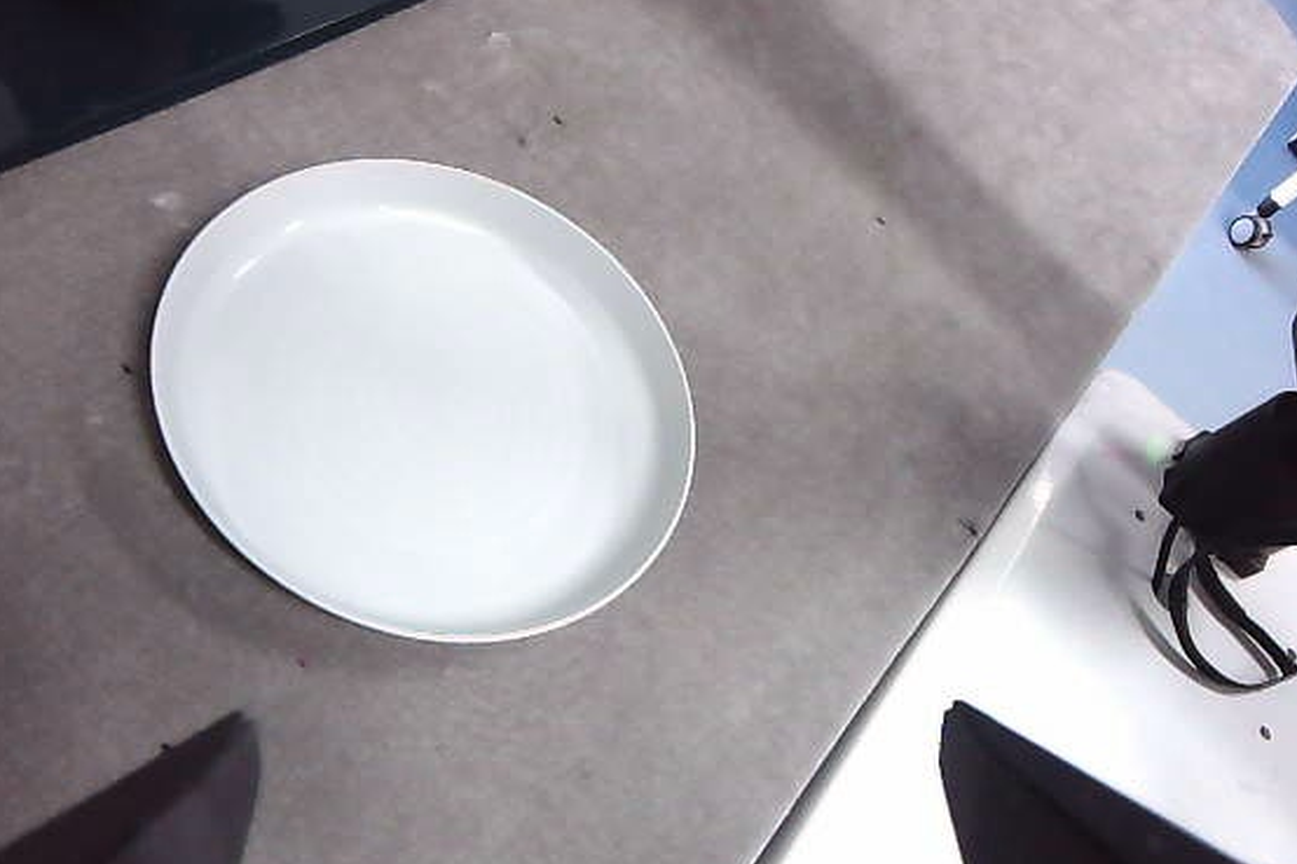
Q: Checking: how far is the plate at column 422, row 396 from my camera right now in inches? Leave out the unit.
A: 14.7
Q: Would the plate at column 422, row 396 make it through a 9.6in-wide passage?
A: yes
